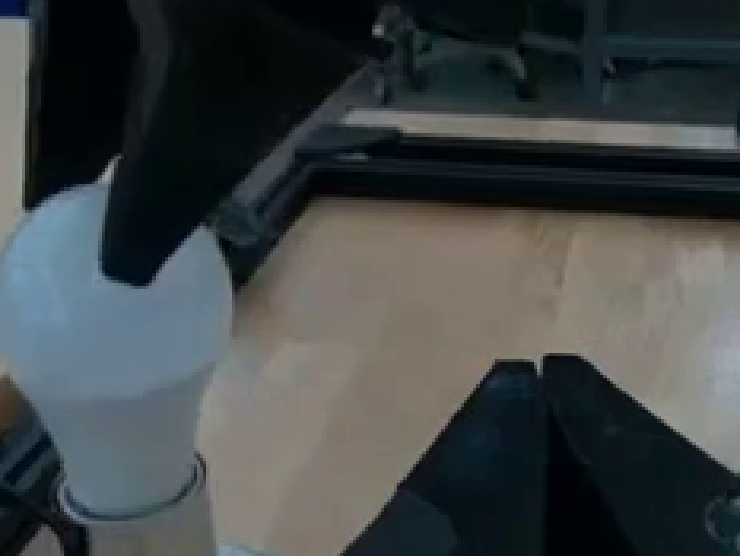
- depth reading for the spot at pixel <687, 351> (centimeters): 47.9
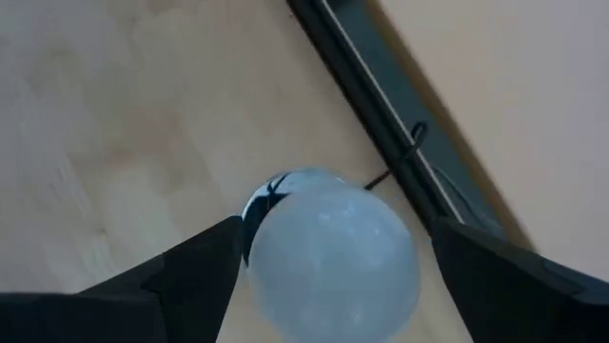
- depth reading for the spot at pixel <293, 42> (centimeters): 25.2
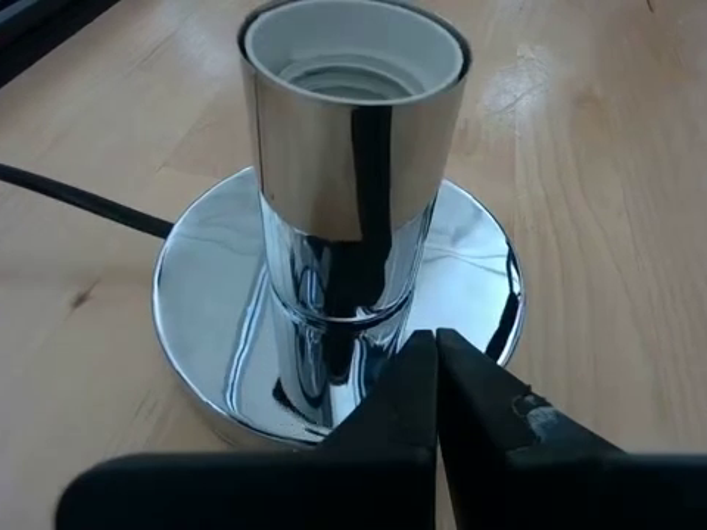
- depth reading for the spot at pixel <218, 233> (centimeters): 14.9
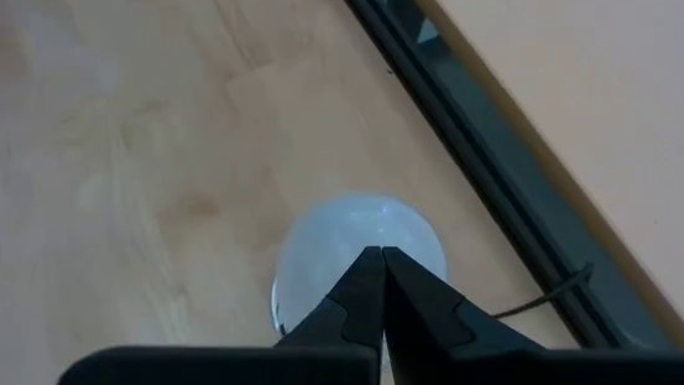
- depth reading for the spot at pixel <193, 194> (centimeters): 27.5
